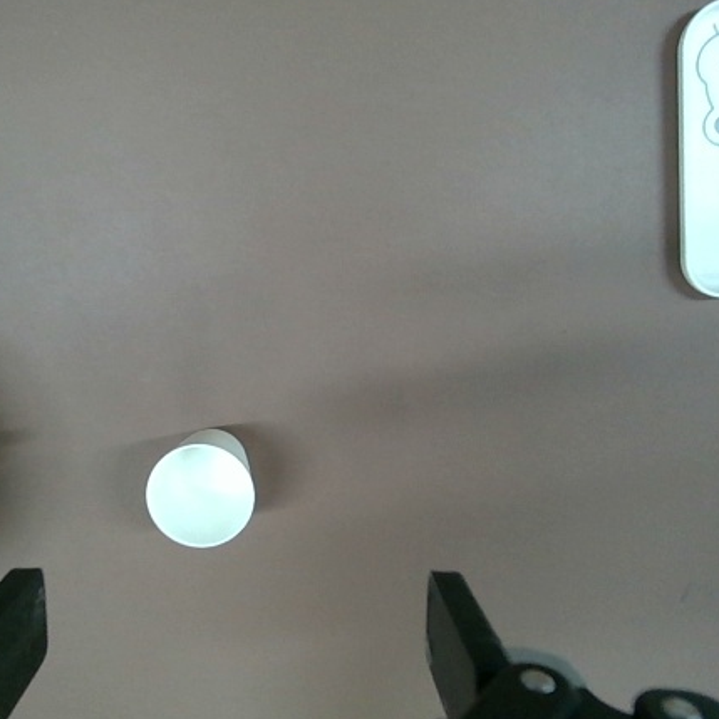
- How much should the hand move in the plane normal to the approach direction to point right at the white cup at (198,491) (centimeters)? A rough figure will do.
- To center the white cup at (198,491) on the tool axis, the gripper moves 5 cm left and 6 cm down.
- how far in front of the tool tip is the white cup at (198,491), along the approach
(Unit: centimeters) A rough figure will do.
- Counting only the direction the gripper points, the white cup at (198,491) is ahead of the jaw tips by 30 cm.
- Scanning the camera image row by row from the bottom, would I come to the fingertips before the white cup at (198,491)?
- Yes.
